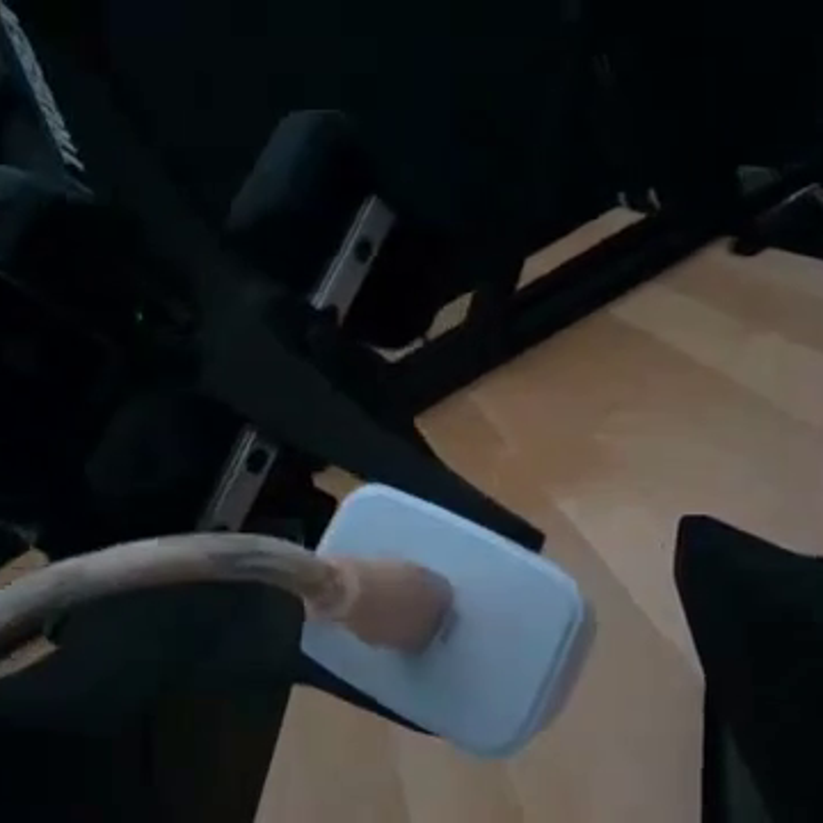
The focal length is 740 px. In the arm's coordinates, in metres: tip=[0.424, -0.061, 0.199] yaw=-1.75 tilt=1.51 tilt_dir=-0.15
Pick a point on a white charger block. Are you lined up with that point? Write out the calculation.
White charger block: pixel (483, 686)
Where the gripper would land, going straight down: (488, 548)
Error right in the picture ≈ -0.007 m
Error up in the picture ≈ -0.012 m
Picture right, in the arm's axes = (cos(yaw), sin(yaw)) = (cos(-1.75), sin(-1.75)) = (-0.178, -0.984)
Picture up, in the arm's axes = (-sin(yaw), cos(yaw)) = (0.984, -0.178)
Move = error right × picture right + error up × picture up = -0.007 × (-0.178, -0.984) + (-0.012) × (0.984, -0.178) = (-0.011, 0.009) m
Goal = tip + move = (0.424, -0.061) + (-0.011, 0.009) = (0.413, -0.052) m
Distance to move = √((-0.011)² + 0.009²) = 0.014 m
Lined up (within 0.02 m)? 0.014 < 0.02, so yes
